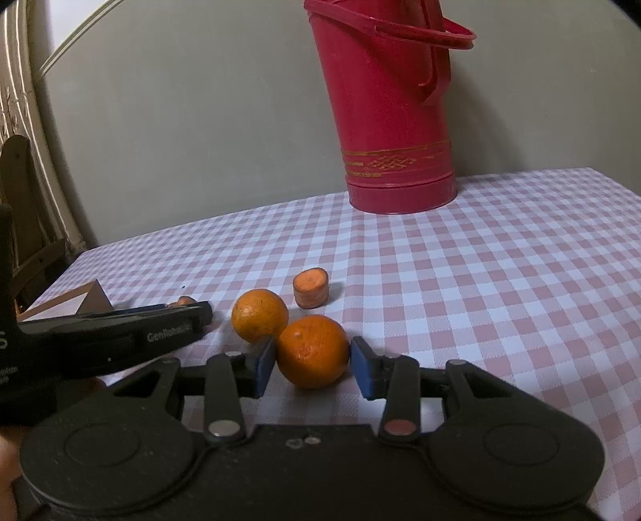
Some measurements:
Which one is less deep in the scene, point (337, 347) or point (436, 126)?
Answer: Point (337, 347) is the nearer one.
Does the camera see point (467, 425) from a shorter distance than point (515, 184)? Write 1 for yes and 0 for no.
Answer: 1
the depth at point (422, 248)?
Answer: 0.266 m from the camera.
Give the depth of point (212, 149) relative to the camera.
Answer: Estimated at 0.480 m.
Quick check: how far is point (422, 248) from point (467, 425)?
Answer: Roughly 0.231 m.
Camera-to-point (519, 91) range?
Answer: Looks like 0.330 m.
